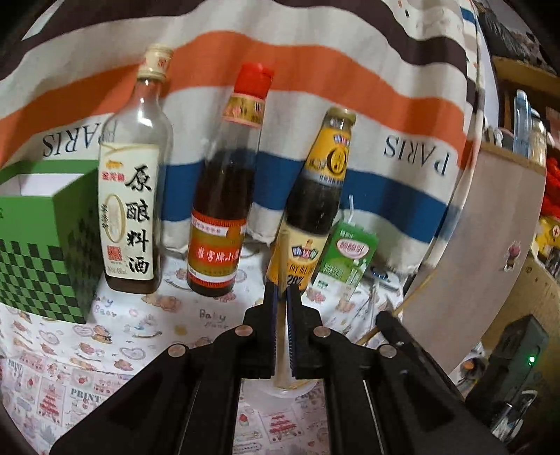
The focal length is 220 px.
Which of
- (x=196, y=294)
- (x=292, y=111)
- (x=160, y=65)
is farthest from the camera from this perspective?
(x=196, y=294)

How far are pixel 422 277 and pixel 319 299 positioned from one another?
0.783ft

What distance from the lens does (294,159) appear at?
23.0 centimetres

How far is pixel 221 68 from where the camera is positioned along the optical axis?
158 mm

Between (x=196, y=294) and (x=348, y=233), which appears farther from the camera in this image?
(x=348, y=233)

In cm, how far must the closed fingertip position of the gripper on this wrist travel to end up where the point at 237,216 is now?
10.5

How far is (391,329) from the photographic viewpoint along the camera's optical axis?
155mm

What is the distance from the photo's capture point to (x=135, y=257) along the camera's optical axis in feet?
0.595

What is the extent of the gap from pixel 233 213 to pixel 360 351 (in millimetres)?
172

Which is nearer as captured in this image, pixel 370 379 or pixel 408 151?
pixel 370 379

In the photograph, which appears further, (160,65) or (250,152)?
(250,152)

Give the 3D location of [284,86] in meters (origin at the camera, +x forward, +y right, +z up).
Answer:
(0.200, 0.006, 0.165)

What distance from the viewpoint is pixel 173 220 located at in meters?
0.220

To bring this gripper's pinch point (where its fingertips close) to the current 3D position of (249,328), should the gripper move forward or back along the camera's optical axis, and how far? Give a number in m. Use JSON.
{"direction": "back", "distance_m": 0.049}

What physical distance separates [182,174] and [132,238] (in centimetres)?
8.2

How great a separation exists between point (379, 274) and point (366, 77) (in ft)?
1.123

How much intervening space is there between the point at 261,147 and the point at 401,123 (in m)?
0.222

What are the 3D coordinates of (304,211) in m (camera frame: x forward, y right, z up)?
(0.237, 0.029, 0.024)

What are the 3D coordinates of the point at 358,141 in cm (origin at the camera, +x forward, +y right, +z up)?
(25.7, 10.8, 12.4)

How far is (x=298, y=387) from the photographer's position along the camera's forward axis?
197mm

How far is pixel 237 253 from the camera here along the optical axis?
236 mm

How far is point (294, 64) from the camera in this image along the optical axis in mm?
185

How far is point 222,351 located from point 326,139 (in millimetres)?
216

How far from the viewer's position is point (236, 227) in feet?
0.704

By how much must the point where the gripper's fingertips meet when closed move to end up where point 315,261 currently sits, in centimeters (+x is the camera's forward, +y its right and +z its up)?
(13.2, 4.5, 0.0)

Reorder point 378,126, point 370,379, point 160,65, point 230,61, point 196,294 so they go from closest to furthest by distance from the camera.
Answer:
point 370,379 < point 160,65 < point 230,61 < point 196,294 < point 378,126

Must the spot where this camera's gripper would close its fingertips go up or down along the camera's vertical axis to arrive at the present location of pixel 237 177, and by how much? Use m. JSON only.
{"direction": "up", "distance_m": 0.088}
